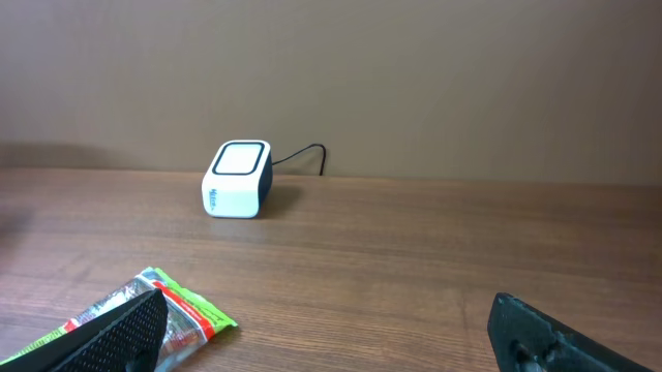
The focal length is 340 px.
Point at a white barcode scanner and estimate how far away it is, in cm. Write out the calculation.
Location: (238, 179)
Endpoints: (204, 178), (271, 178)
Apparent size = 271 − 204 = 67 px
Real size ≈ 10.2 cm
Depth = focal length × real size ÷ apparent size = 340 × 10.2 ÷ 67 = 51.8 cm
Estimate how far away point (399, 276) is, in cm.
38.1
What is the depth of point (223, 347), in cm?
30.4
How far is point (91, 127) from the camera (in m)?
0.697
